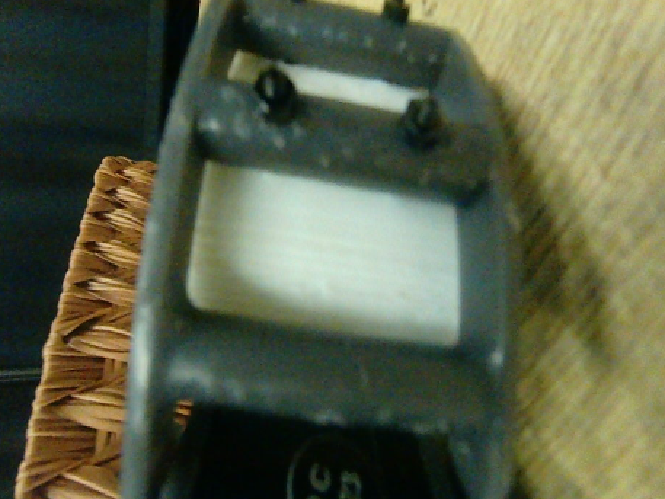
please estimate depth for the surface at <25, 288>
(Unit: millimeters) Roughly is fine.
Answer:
549 millimetres
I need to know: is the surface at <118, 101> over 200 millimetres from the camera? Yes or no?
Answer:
yes
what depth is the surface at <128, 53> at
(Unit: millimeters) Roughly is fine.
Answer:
484 millimetres
